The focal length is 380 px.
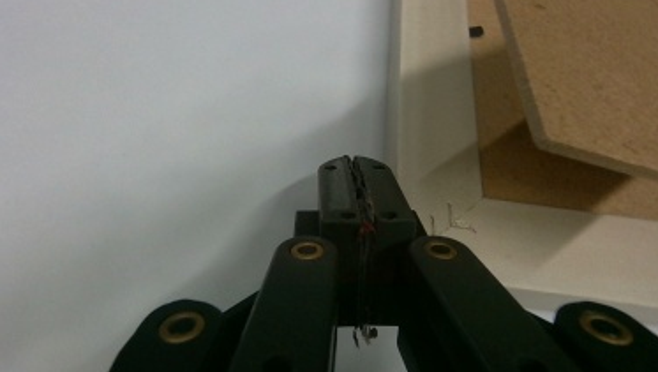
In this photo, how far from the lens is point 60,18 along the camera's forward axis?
14.2cm

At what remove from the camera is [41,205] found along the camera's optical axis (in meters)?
0.11

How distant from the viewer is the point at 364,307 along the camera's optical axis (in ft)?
0.27

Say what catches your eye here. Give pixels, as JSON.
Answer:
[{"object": "stand leg", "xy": [604, 64]}]

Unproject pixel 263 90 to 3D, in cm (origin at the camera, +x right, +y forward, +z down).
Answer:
(-2.3, 13.4, -3.4)

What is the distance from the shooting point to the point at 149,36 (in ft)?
0.46

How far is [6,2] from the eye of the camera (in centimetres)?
14.3

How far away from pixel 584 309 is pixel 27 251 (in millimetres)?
133

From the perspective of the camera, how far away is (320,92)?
0.453ft

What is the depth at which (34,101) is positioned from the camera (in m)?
0.12

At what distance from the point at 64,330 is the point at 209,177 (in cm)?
5.6

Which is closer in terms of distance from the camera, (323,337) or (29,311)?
(323,337)

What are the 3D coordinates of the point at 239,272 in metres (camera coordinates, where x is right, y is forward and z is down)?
(-0.026, 0.111, 0.025)

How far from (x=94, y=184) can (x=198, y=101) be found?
0.04 meters

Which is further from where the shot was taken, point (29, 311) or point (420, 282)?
point (29, 311)

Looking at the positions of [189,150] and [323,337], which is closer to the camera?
[323,337]

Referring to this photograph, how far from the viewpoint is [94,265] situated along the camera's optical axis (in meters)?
0.11

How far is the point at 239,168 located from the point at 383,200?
0.177 feet
